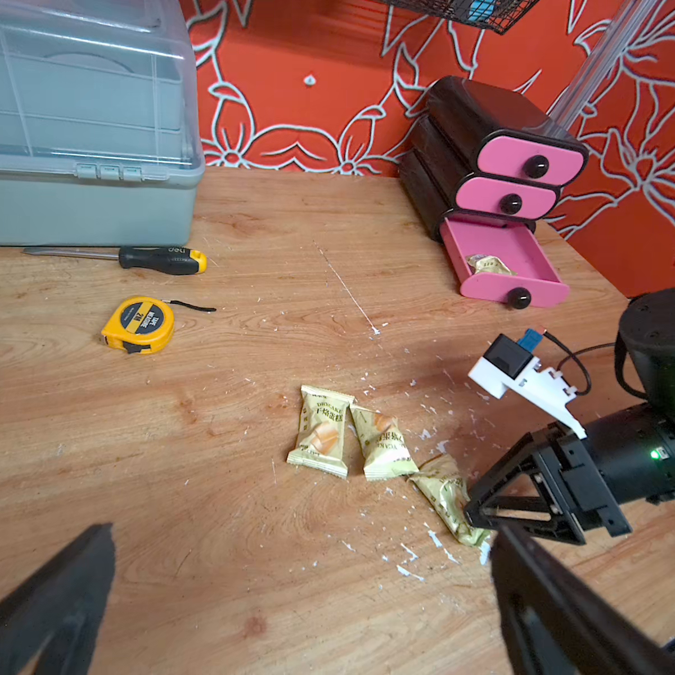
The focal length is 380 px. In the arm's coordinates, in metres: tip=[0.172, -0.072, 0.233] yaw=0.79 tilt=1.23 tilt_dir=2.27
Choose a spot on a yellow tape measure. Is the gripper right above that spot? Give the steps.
Yellow tape measure: pixel (140, 327)
Where the gripper would land: (218, 642)
Error right in the picture ~ -0.108 m
Error up in the picture ~ 0.227 m
Picture right, in the arm's axes = (cos(yaw), sin(yaw)) = (cos(0.79), sin(0.79)) = (0.704, 0.710)
Picture up, in the arm's axes = (-sin(yaw), cos(yaw)) = (-0.710, 0.704)
Move = error right * picture right + error up * picture up = -0.108 * (0.704, 0.710) + 0.227 * (-0.710, 0.704) = (-0.237, 0.083) m
Goal = tip + move = (0.172, -0.072) + (-0.237, 0.083) = (-0.065, 0.011) m
Distance to move = sqrt((-0.237)**2 + 0.083**2) = 0.251 m
Lined up (within 0.02 m)? 0.251 >= 0.02, so no
